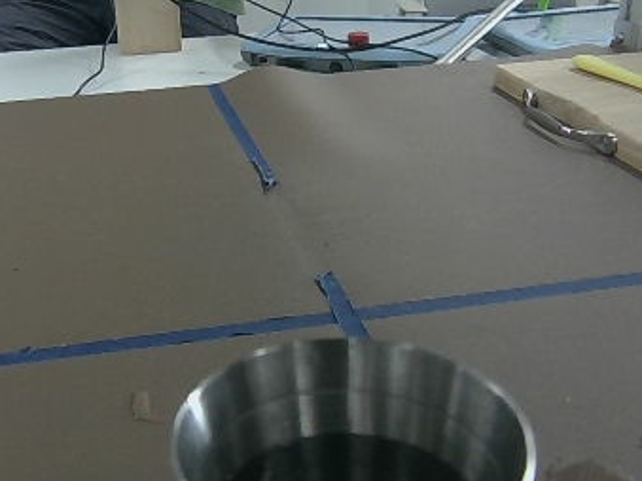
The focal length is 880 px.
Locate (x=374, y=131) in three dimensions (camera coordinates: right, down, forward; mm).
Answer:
(36, -75, 609)

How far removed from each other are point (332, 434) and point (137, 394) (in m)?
0.17

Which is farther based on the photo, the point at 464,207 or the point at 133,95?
the point at 133,95

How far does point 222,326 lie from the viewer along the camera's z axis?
372 millimetres

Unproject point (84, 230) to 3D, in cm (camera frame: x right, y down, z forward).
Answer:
(-12.7, -0.5, 46.4)

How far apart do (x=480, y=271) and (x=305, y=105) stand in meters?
0.29

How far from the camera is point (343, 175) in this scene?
0.53 metres

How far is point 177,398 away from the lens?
0.33 metres

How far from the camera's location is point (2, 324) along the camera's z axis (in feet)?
1.22

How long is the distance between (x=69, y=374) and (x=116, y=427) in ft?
0.14

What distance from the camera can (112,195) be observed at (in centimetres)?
50.6

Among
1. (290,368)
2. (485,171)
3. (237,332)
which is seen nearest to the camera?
(290,368)

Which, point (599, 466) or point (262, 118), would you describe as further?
point (262, 118)

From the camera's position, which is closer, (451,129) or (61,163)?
(61,163)

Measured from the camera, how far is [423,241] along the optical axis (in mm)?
447

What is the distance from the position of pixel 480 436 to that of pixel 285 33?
1.14 m

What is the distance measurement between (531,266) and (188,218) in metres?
0.18

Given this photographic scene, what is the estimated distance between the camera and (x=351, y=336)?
0.36 metres

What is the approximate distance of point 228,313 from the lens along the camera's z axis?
382 mm

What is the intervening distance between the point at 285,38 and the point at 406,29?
0.572ft

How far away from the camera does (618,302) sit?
0.39 m

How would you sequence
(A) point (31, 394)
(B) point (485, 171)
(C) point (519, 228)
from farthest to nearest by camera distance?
(B) point (485, 171) > (C) point (519, 228) > (A) point (31, 394)

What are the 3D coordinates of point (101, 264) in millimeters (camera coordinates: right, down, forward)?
(-108, 12, 426)
